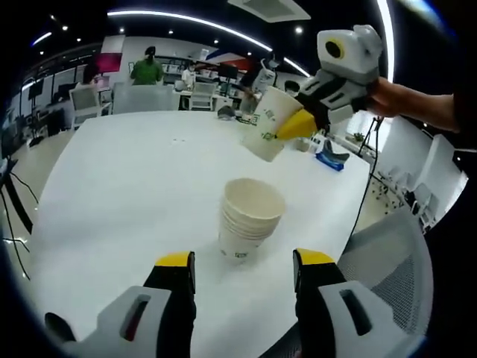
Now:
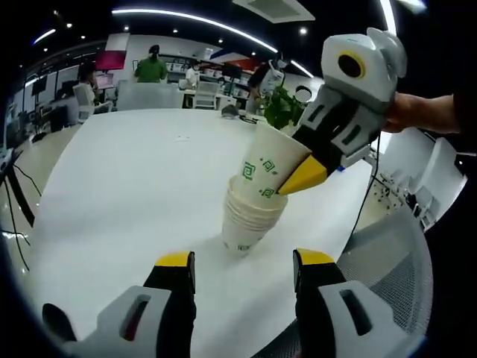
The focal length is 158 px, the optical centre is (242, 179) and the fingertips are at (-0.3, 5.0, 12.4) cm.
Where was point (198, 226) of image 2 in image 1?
[195, 231]
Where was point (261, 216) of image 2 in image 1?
[258, 225]
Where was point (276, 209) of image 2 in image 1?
[273, 218]
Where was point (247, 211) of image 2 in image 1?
[243, 221]
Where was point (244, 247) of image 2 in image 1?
[242, 255]
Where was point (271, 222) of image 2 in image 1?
[268, 230]
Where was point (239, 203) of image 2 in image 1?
[235, 213]
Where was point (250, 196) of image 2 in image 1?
[247, 204]
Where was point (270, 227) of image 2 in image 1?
[268, 236]
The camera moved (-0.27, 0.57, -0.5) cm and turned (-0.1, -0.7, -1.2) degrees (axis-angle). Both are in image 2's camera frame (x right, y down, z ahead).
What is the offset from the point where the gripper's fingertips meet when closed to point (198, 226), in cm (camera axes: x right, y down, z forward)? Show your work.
Match in image 1: (195, 231)
Lens distortion: small
Without the rotation = (195, 231) rotated by (0.1, 0.7, 1.2) degrees = (196, 230)
Shift in y = 230 − 226 = 4 px, too small to triangulate
Depth by eye ≈ 25.5 cm
Right of the camera ≈ -7.5 cm
Down from the camera ≈ 8.1 cm
From the fingertips = (right, down, depth) − fingertips = (-7.5, 8.1, 25.5) − (-0.3, 5.0, 12.4) = (-7.2, 3.1, 13.1) cm
Between the fingers? no
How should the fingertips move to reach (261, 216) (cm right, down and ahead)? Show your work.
Match in image 1: (258, 225)
Lens distortion: small
Without the rotation = (258, 225) rotated by (0.1, 0.7, 1.2) degrees = (259, 225)
Shift in y = 225 − 216 = 9 px, too small to triangulate
Depth by eye ≈ 16.4 cm
Right of the camera ≈ 2.1 cm
Down from the camera ≈ 4.0 cm
From the fingertips = (right, down, depth) − fingertips = (2.1, 4.0, 16.4) − (-0.3, 5.0, 12.4) = (2.4, -1.0, 4.0) cm
Between the fingers? no
